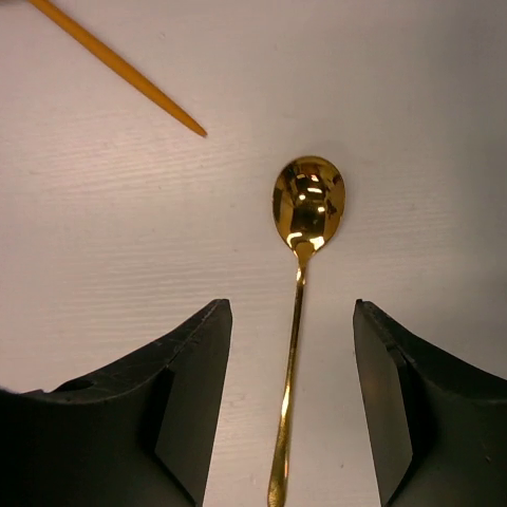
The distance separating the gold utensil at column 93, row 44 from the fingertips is 19.5 cm.
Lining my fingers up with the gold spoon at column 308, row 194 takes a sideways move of 0.9 cm right.
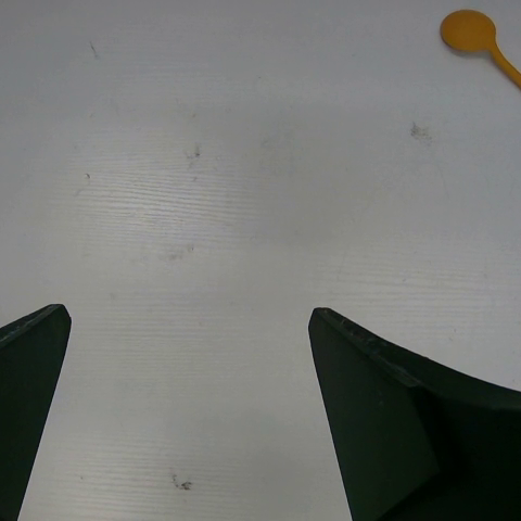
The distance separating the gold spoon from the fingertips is 38.7 cm.
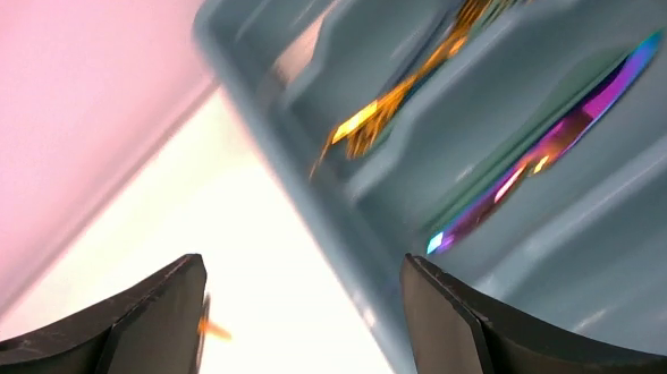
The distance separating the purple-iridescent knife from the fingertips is 25.6 cm.
